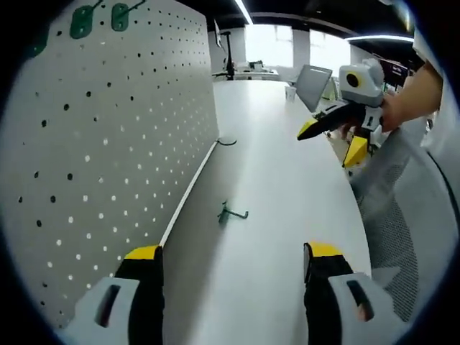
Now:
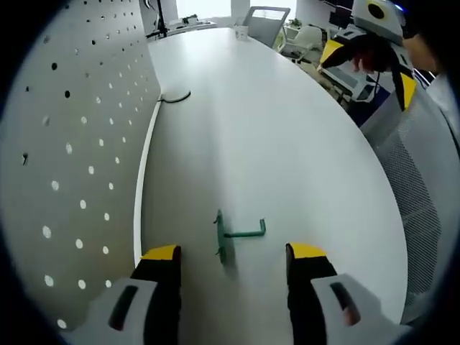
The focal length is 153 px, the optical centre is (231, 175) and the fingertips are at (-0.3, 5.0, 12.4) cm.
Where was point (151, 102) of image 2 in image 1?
[209, 139]
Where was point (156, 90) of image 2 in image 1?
[214, 130]
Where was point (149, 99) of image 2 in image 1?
[207, 134]
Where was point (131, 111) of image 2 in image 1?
[190, 137]
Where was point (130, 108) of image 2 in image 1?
[189, 134]
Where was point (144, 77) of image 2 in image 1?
[205, 113]
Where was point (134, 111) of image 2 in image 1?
[193, 138]
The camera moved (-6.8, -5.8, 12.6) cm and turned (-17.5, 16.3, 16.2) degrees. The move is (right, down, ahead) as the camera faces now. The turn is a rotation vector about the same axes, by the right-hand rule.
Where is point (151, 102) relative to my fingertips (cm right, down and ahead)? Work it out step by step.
Match in image 1: (209, 139)
Lens distortion: too large to triangulate
Depth by eye ~ 19.1 cm
Right of the camera ~ -12.4 cm
Down from the camera ~ -11.3 cm
From the fingertips = (right, down, depth) - fingertips = (-12.4, -11.3, 19.1) - (-0.3, 5.0, 12.4) = (-12.1, -16.3, 6.7) cm
Would the fingertips close on that exact spot? no
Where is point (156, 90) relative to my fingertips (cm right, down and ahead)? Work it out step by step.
Match in image 1: (214, 130)
Lens distortion: too large to triangulate
Depth by eye ~ 21.0 cm
Right of the camera ~ -13.1 cm
Down from the camera ~ -14.7 cm
From the fingertips = (right, down, depth) - fingertips = (-13.1, -14.7, 21.0) - (-0.3, 5.0, 12.4) = (-12.8, -19.7, 8.6) cm
Would the fingertips close on that exact spot? no
